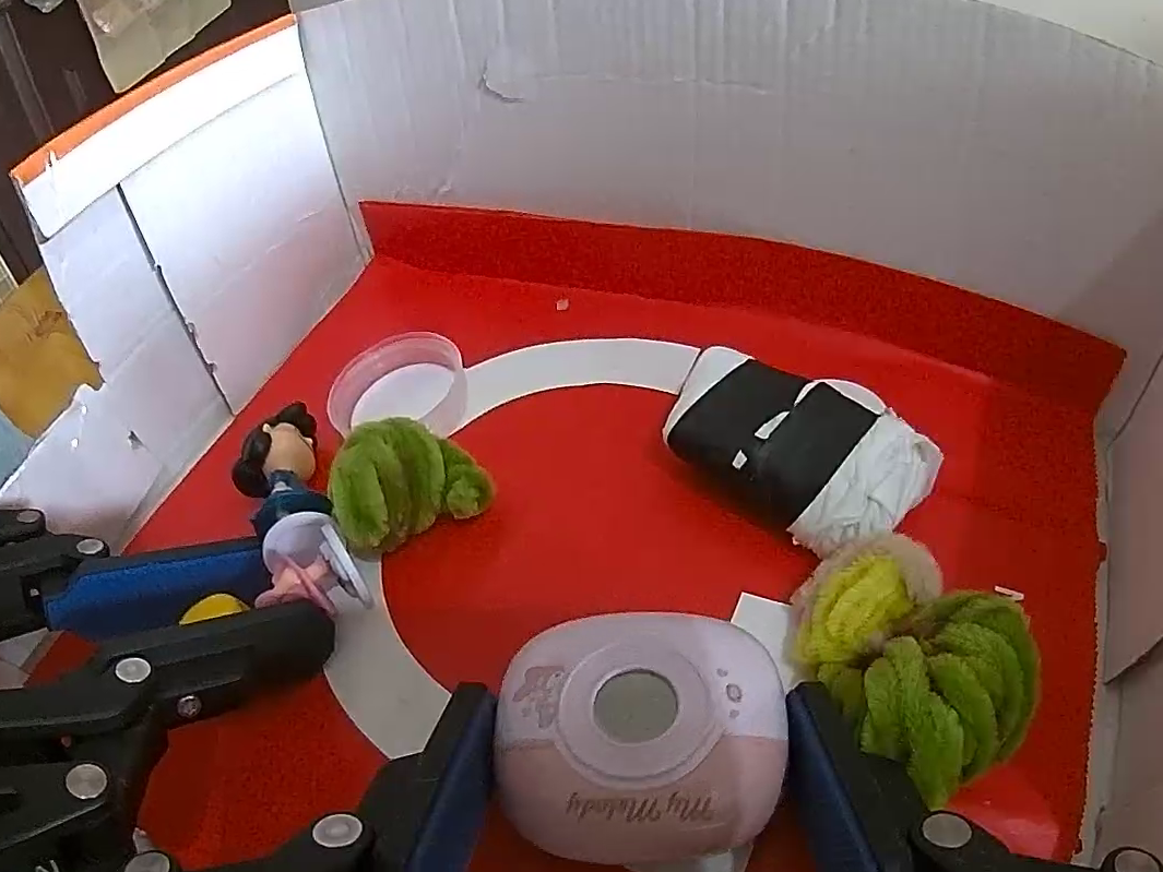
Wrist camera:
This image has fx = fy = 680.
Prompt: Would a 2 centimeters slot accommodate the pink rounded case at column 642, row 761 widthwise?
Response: no

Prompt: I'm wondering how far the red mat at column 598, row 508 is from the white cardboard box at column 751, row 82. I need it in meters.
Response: 0.114 meters

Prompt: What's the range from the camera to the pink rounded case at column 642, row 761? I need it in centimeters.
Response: 9.8 centimeters

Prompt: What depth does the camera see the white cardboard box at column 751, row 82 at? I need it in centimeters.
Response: 13.9 centimeters

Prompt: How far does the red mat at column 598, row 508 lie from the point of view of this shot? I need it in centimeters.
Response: 15.8 centimeters

